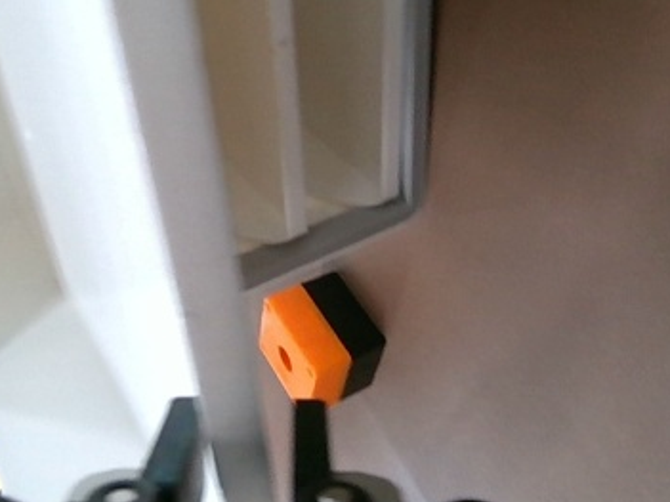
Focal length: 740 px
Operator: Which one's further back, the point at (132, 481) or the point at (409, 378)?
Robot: point at (409, 378)
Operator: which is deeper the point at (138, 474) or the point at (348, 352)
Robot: point at (348, 352)
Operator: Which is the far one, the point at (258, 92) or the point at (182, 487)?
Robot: point at (258, 92)
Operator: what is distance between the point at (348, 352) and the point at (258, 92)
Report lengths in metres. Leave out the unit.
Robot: 0.244
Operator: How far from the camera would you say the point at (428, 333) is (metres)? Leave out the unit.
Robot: 0.507
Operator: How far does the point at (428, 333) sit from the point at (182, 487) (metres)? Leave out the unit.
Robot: 0.383
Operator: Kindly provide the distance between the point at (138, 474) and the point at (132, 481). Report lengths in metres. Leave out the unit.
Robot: 0.008
